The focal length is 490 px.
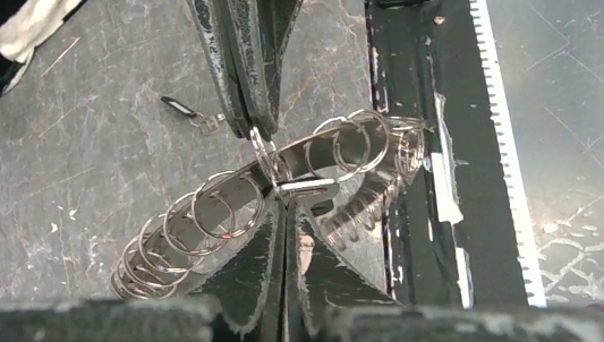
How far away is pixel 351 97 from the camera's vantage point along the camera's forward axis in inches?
20.57

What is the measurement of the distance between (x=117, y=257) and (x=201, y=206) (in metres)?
0.384

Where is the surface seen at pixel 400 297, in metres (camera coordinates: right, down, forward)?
(0.087, 0.112, 0.441)

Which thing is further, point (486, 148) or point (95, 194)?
point (95, 194)

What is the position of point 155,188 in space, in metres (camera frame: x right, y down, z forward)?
(-0.157, 0.018, 0.523)

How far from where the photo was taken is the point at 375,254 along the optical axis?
0.460 m

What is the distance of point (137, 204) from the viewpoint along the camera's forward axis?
0.519 metres

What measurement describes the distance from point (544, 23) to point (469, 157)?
0.178m

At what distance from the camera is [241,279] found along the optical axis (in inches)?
3.50

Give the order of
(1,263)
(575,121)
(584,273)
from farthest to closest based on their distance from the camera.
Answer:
(1,263), (575,121), (584,273)

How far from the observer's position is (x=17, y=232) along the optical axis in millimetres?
531

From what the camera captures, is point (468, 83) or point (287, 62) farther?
point (287, 62)

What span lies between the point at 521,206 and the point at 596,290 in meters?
0.089

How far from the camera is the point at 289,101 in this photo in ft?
1.751

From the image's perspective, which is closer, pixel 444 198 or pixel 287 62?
pixel 444 198

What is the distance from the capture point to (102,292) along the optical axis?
19.28 inches

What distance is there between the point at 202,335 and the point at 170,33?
0.612 meters

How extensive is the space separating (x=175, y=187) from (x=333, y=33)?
0.813ft

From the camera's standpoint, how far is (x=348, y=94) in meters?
0.525

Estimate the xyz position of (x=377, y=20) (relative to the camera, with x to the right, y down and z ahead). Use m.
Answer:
(0.086, -0.171, 0.551)

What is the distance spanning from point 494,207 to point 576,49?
0.637 feet

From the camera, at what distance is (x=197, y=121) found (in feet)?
1.784

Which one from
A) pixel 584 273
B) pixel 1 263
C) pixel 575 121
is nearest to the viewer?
pixel 584 273
